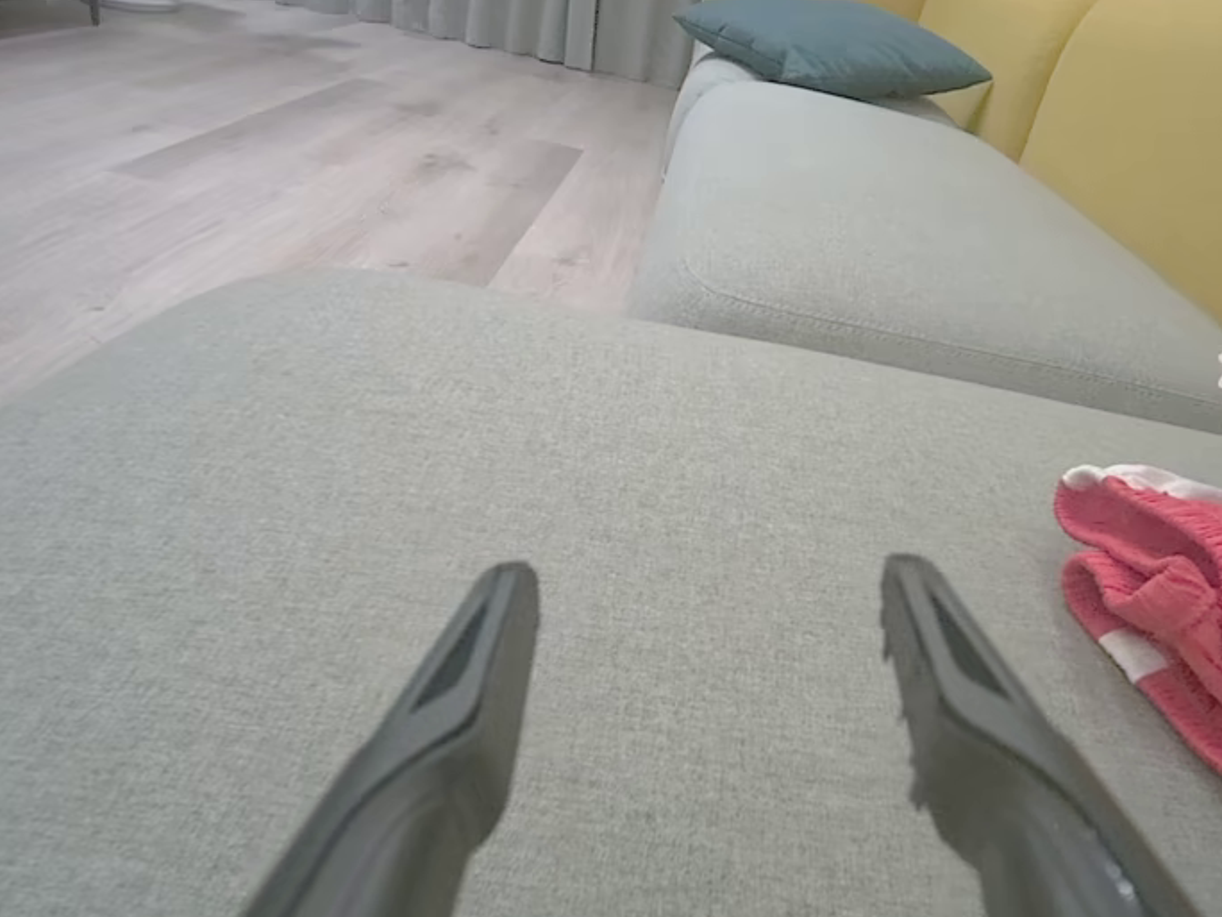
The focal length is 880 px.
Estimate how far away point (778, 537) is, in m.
0.315
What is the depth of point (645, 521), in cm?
31.1
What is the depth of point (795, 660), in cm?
26.6
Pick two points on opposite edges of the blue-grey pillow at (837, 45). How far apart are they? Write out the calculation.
Physical size ≈ 65.8 cm
Edge pixels: (678, 12), (991, 78)
Apparent size = √((991 - 678)² + (78 - 12)²) = 320 px
